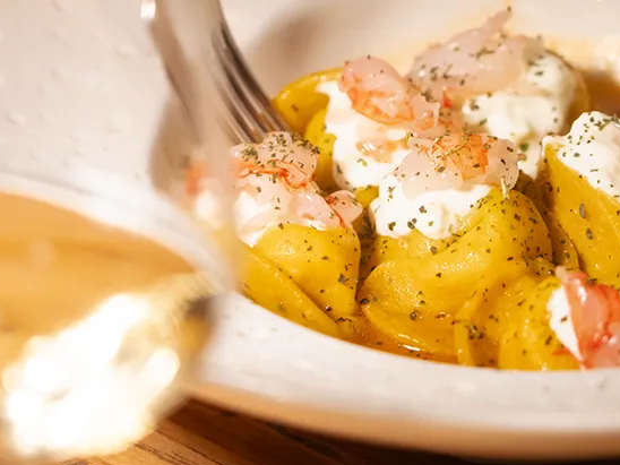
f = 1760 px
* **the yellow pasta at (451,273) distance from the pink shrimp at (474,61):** 0.067 m.
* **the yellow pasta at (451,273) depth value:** 0.367 m.
